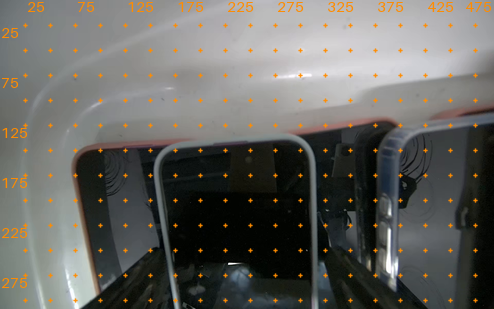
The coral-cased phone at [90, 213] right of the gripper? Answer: No.
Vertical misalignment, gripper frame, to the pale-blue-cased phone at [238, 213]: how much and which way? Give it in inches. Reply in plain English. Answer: Around 1.2 inches up, I think.
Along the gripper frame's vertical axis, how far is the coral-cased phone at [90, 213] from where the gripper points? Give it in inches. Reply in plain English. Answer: It's 0.8 inches up.
